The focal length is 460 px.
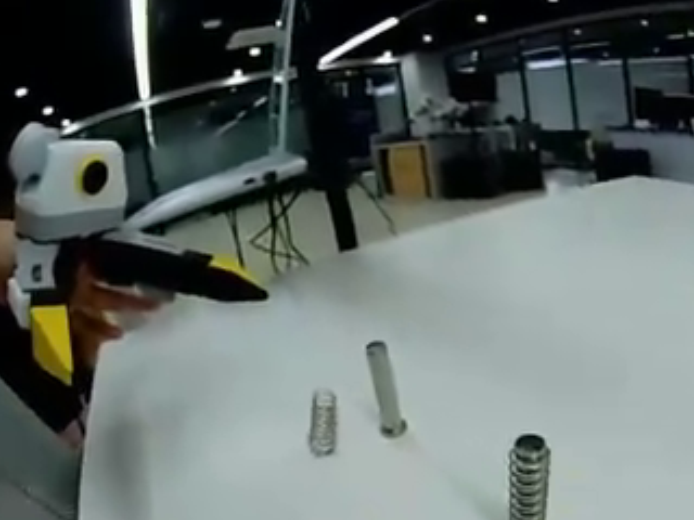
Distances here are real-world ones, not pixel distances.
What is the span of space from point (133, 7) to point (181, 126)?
196.8cm

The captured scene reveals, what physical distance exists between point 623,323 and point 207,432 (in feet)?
1.115

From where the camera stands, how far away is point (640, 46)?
4255 millimetres

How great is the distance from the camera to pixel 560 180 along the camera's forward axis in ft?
15.685

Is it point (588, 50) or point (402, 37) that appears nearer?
point (588, 50)

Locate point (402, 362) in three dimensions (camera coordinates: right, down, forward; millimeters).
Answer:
(42, 78, 343)

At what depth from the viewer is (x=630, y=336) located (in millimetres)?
304

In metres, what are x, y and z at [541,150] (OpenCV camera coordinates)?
(2.273, -1.405, 5.114)

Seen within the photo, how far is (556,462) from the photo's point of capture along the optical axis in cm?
20.3

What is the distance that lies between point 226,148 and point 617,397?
18.572 ft

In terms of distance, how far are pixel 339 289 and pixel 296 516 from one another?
35.3 centimetres

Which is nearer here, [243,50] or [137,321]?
[137,321]

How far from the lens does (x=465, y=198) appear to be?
507.5 cm

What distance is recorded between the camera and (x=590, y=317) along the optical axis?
350mm

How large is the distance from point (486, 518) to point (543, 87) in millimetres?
6106

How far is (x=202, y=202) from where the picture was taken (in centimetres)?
55.2

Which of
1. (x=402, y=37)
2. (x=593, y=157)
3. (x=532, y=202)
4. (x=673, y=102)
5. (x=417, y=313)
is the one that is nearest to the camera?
(x=417, y=313)

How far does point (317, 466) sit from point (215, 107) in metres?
5.812

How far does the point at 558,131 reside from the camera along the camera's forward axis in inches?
197.80

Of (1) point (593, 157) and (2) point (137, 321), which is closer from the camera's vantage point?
(2) point (137, 321)

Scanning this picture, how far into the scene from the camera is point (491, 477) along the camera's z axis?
20.5cm

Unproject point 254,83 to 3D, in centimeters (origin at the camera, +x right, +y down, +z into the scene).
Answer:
(-117.9, -226.5, 546.2)

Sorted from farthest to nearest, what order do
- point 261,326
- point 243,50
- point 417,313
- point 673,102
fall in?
point 243,50 > point 673,102 > point 261,326 > point 417,313
